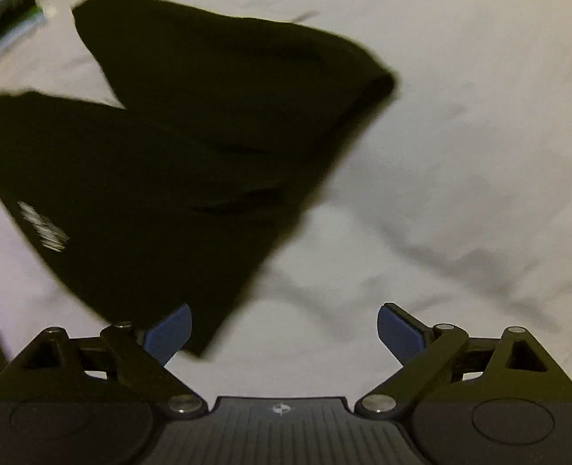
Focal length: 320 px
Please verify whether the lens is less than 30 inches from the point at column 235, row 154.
Yes

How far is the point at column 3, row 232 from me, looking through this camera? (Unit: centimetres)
39.5 centimetres

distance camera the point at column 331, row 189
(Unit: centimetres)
34.1 centimetres

